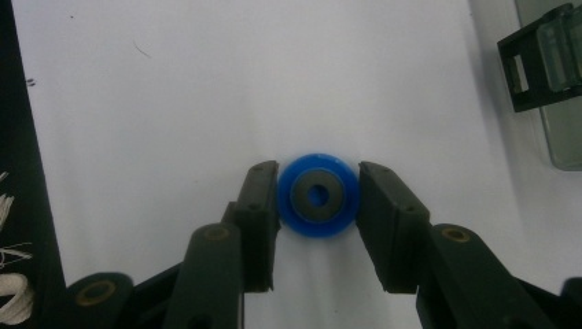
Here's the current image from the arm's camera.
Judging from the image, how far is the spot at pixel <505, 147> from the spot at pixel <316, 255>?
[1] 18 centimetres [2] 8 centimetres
2
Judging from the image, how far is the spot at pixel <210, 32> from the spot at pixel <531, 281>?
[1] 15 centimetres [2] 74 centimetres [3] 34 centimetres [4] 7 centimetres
1
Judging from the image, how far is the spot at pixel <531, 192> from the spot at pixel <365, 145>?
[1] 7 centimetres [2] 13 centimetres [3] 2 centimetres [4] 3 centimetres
1
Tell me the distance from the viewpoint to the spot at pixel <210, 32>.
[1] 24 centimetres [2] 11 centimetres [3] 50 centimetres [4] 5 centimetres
2
